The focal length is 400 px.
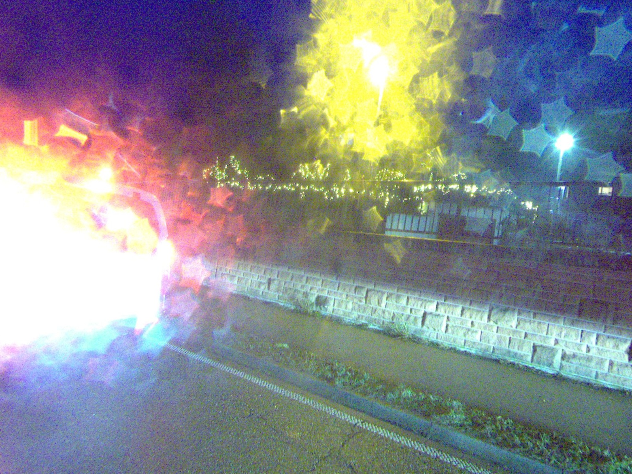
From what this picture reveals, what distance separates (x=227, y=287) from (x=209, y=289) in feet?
1.67

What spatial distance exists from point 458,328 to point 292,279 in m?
3.50

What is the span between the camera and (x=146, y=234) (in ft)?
14.7

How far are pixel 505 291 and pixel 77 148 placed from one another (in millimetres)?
5782

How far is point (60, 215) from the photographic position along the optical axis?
3.64 metres

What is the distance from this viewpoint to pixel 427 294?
6696 mm

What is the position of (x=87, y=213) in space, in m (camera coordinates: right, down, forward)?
(-2.16, -0.21, 3.92)

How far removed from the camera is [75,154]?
3.75 m

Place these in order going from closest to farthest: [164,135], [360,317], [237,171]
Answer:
[360,317]
[237,171]
[164,135]

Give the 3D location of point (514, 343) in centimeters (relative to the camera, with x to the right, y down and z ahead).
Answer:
(300, 156, 584)

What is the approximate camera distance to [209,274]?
985 centimetres

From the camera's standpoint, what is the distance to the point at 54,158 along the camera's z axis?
12.1 ft

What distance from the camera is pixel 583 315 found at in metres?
5.37

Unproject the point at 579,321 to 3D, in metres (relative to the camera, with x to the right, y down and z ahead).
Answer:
(3.71, 1.15, 5.40)

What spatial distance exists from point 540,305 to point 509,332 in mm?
601

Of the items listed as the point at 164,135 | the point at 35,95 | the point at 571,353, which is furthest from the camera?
the point at 164,135

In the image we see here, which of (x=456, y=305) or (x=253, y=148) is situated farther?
(x=253, y=148)

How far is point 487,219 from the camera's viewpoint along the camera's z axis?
19408mm

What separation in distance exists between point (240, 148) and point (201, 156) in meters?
18.7

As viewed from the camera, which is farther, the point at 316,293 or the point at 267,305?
the point at 267,305

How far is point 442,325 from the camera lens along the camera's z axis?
6464 mm

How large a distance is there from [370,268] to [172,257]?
3.83 metres
